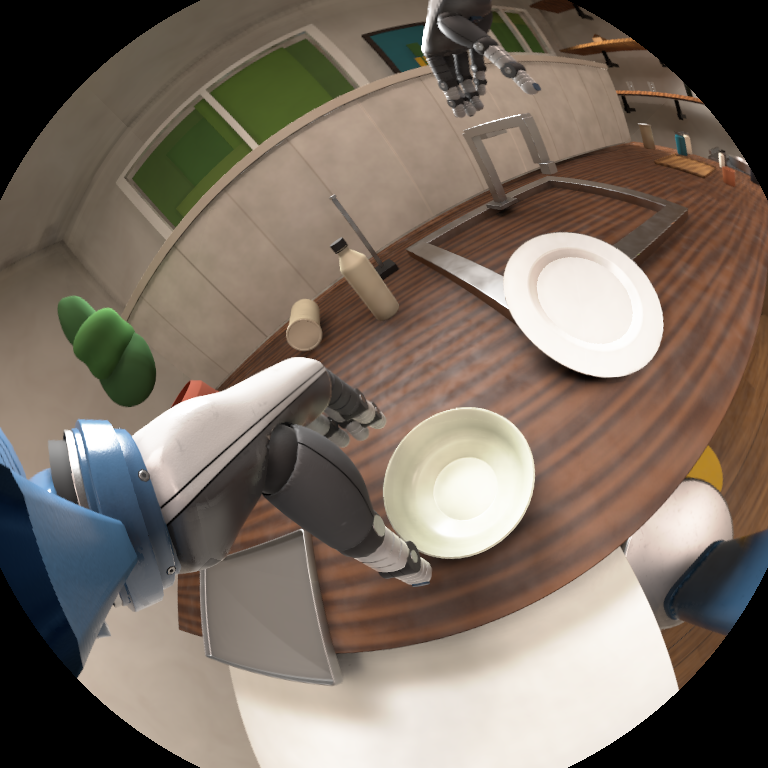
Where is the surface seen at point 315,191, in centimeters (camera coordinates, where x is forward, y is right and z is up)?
(69.6, -23.9, 67.1)

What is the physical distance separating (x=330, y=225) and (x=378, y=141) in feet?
1.23

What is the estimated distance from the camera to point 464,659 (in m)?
0.18

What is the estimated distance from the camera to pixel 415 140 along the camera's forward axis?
634 millimetres

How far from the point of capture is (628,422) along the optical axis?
8.03 inches

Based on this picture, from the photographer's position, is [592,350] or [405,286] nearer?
[592,350]

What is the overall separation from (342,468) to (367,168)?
986mm

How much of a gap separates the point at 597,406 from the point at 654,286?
29.2 cm

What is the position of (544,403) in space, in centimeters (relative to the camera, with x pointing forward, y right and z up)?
(28.8, 20.8, -2.5)

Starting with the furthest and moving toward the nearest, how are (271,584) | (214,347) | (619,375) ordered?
(214,347), (271,584), (619,375)

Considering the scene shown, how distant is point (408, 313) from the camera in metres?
0.57

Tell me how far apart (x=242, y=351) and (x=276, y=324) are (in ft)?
0.68

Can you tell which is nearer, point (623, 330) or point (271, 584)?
point (623, 330)

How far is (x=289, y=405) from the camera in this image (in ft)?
0.36

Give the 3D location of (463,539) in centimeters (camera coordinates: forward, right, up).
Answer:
(23.3, 8.6, -16.8)

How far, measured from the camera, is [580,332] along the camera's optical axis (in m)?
0.28

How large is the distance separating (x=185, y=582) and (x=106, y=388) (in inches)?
23.87

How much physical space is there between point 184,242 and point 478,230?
3.392ft

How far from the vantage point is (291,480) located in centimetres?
9.1

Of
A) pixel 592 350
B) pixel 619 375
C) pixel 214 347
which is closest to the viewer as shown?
pixel 619 375

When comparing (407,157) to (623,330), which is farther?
(407,157)

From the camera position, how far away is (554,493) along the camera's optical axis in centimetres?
22.1

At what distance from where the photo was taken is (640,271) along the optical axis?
0.24m
